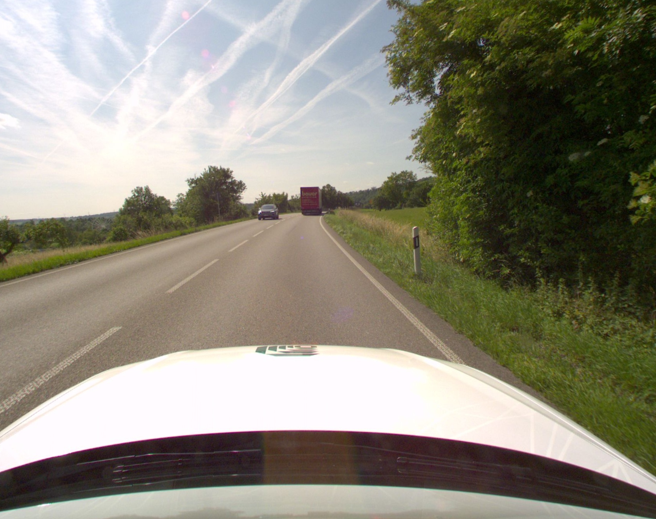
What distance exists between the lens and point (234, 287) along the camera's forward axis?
22.6ft

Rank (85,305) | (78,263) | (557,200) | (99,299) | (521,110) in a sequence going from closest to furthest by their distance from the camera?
(85,305) → (99,299) → (521,110) → (557,200) → (78,263)

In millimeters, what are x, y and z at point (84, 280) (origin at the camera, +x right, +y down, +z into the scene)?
(-5264, 463, 7606)

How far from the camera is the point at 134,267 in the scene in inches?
355

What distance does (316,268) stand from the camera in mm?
8840

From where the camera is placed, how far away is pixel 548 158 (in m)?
7.00

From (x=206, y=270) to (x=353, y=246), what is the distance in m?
5.89

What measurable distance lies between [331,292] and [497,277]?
3.72m

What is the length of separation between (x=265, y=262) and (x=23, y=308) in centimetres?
545

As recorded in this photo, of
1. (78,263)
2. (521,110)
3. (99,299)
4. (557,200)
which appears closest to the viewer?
(99,299)

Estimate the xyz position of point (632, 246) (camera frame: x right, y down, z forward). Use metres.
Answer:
(4.26, -0.24, 5.97)

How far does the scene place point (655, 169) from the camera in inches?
149

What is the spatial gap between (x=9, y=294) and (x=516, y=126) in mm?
10034

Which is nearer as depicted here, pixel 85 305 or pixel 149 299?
pixel 85 305

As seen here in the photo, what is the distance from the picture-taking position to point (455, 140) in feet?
25.8

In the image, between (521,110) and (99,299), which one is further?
(521,110)

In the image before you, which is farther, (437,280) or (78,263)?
(78,263)

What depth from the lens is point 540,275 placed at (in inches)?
301

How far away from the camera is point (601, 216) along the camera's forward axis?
7111mm

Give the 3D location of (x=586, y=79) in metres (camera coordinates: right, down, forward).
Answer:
(3.85, -2.70, 5.87)

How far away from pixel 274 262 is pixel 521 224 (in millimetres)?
5563

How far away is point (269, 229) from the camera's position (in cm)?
2292

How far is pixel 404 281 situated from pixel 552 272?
8.10 feet
